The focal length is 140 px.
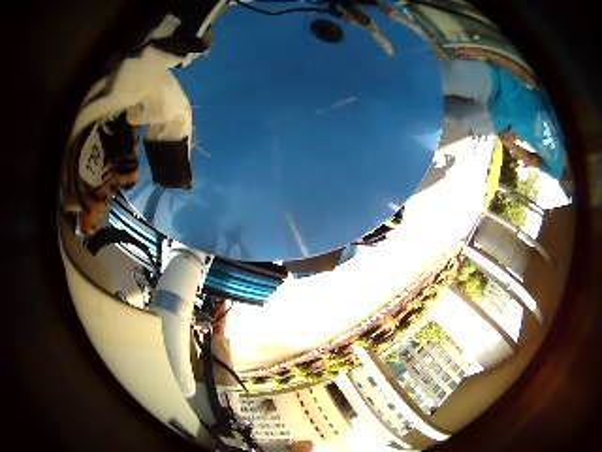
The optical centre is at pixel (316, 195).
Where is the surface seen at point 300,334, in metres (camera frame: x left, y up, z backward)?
(0.268, -2.446, -2.191)

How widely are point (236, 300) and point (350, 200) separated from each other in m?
0.479

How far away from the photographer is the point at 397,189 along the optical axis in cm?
39.0

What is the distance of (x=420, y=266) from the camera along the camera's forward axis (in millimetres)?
3224

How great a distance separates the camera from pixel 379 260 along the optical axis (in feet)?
7.170

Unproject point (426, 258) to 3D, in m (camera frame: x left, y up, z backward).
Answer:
(-3.197, -1.407, -3.219)

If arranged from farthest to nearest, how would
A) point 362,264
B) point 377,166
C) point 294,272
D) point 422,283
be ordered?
point 422,283
point 362,264
point 294,272
point 377,166

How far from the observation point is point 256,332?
168.9cm

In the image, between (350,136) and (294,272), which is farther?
(294,272)

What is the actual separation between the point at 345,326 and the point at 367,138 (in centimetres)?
400.3

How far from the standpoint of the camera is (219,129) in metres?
0.184

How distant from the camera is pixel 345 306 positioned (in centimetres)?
234.8

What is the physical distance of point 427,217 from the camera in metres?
2.339

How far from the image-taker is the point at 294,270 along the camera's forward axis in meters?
0.737

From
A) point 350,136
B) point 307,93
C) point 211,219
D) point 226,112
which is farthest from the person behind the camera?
point 350,136

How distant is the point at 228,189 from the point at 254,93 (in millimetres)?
172

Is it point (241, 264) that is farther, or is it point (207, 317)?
point (207, 317)

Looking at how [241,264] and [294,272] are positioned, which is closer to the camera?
[241,264]

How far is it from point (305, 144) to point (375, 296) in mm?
3538

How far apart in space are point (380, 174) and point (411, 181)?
6.20 inches

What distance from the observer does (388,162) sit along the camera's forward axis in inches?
13.22

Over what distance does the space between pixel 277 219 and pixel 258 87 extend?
248mm

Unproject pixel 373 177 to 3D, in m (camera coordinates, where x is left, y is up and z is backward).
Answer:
(-0.151, 0.079, -0.337)
